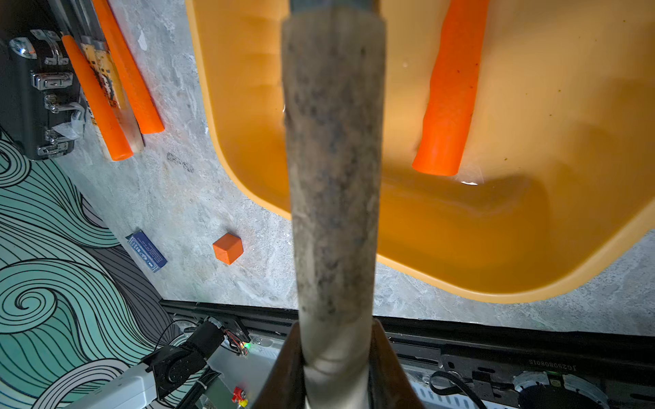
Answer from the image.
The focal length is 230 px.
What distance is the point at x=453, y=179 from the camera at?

18.1cm

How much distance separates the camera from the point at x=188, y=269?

50.4cm

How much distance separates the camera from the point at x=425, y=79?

16.0cm

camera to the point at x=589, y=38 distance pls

12.1cm

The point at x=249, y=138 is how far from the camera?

19.7cm

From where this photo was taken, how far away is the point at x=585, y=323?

19.2cm

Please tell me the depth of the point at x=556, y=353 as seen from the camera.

21.2cm

